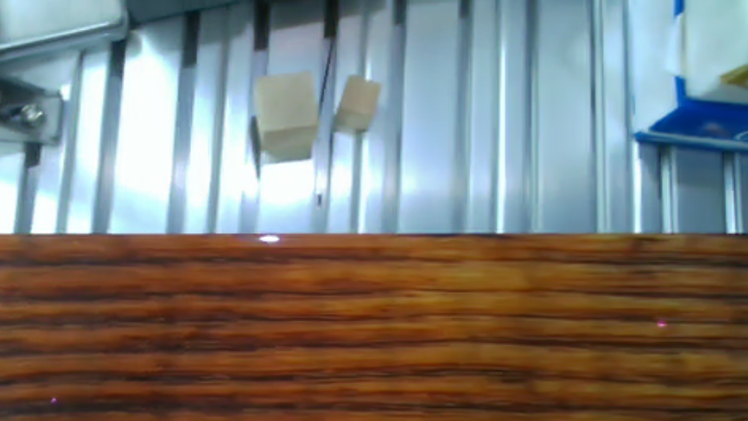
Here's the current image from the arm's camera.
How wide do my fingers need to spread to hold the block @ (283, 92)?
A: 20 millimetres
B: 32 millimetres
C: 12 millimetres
B
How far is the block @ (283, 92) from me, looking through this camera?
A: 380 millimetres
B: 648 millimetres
A
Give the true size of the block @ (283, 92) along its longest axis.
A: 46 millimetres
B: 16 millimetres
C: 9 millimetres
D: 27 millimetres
A
